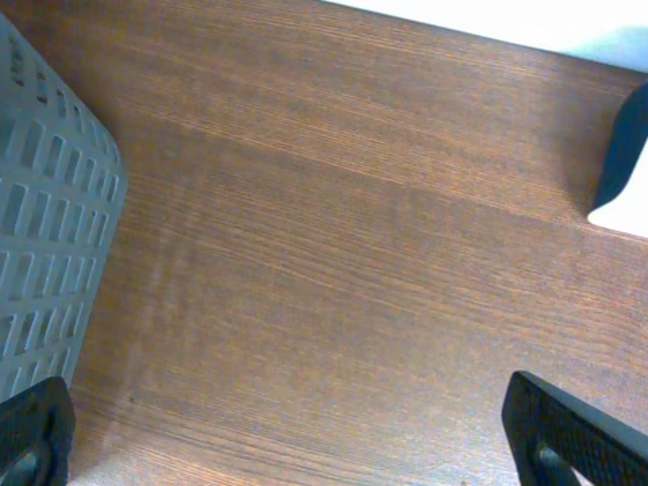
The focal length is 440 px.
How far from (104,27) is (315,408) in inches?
15.89

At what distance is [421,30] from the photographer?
1.334ft

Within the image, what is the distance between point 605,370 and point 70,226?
0.437m

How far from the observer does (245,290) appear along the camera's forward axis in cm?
38.2

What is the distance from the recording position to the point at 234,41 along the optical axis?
0.404 meters

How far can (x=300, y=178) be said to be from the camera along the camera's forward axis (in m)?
0.392

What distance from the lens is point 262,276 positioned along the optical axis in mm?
384

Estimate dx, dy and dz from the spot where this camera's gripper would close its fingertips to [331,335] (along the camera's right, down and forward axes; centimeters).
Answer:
(1.4, 4.6, 28.5)

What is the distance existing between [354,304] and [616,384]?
22.6 cm

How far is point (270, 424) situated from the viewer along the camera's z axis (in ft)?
1.219

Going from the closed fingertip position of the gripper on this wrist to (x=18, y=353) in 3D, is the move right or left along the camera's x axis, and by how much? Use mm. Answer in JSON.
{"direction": "left", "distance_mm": 186}

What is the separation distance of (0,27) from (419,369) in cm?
36.2

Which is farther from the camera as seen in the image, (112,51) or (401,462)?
(112,51)

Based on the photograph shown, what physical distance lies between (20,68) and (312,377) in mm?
299

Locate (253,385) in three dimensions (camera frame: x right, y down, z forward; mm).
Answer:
(-62, 123, 374)

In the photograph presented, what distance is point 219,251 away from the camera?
0.385 metres

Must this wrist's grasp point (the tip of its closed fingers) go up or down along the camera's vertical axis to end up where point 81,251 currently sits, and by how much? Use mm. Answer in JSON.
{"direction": "up", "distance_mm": 28}

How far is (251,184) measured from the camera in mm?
391

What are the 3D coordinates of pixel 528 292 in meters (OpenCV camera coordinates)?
(0.173, 0.042, 0.385)

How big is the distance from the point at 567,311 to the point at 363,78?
10.56 inches

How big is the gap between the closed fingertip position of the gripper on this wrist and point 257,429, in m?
0.308

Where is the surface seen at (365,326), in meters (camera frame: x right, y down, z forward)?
(0.035, 0.072, 0.381)

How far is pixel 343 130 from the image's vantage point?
397mm
